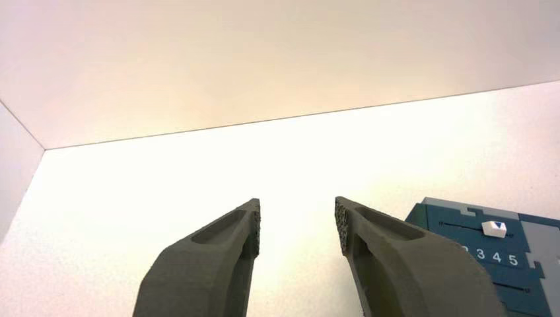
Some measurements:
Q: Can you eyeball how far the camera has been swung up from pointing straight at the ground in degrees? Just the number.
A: 39
